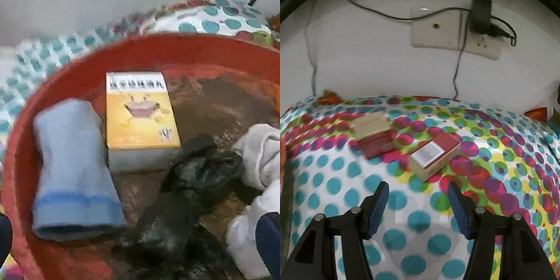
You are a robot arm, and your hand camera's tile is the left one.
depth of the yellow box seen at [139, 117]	217 millimeters
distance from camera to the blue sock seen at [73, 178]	163 millimeters
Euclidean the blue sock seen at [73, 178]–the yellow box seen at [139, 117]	77 millimeters
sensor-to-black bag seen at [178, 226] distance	152 millimeters
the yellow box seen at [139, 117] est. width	50 millimeters
